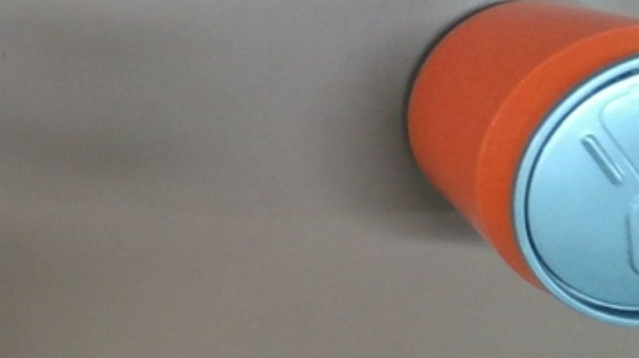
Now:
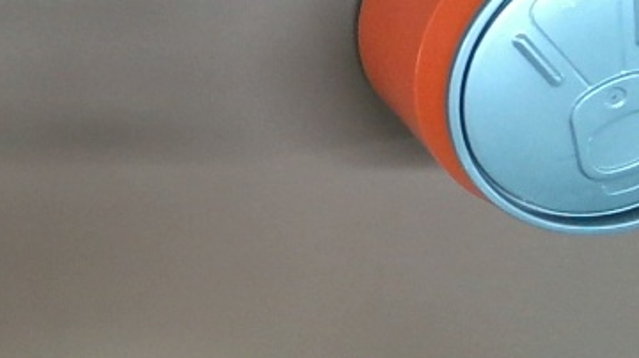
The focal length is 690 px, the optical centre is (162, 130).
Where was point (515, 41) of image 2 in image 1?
[583, 139]
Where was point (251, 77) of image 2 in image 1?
[299, 138]
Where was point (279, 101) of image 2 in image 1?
[323, 165]
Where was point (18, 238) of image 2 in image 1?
[50, 271]
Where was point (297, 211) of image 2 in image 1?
[327, 272]
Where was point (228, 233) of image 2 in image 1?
[257, 286]
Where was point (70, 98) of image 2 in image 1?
[121, 140]
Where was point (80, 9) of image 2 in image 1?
[143, 57]
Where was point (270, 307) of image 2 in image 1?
out of view
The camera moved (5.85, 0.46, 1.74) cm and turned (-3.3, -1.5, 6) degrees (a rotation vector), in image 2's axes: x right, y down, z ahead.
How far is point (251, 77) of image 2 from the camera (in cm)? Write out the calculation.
In image 1: (299, 138)
Lens distortion: small
Without the rotation = (299, 138) rotated by (3.3, 1.5, -6) degrees = (316, 83)
Disparity in x = 316 − 251 = 65 px
Pixels from centre = 316 − 162 = 154 px
Depth = (focal length × move right − pixels from centre × move ahead) ÷ disparity = (690 × 5.85 − 154 × 1.74) ÷ 65 = (4036.5 − 267.96) ÷ 65 = 3768.54 ÷ 65 = 58.0 cm
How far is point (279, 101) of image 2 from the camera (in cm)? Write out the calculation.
In image 1: (323, 165)
Lens distortion: small
Without the rotation = (323, 165) rotated by (3.3, 1.5, -6) degrees = (343, 107)
Disparity in x = 343 − 279 = 64 px
Pixels from centre = 343 − 162 = 181 px
Depth = (focal length × move right − pixels from centre × move ahead) ÷ disparity = (690 × 5.85 − 181 × 1.74) ÷ 64 = (4036.5 − 314.94) ÷ 64 = 3721.56 ÷ 64 = 58.1 cm
